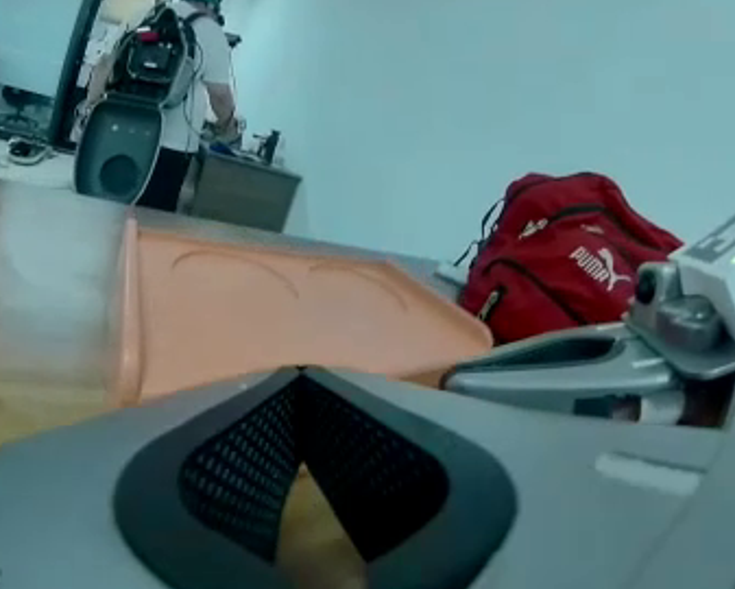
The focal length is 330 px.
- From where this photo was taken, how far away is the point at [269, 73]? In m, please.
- Looks like 1.811 meters.
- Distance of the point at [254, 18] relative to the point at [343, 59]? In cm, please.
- Looks like 185.1 centimeters.
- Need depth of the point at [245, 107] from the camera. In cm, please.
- The depth is 204.0 centimeters.
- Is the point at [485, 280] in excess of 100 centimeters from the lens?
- No.
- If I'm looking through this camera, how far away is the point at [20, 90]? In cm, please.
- About 175.1 centimeters from the camera.
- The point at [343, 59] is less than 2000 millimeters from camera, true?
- Yes.
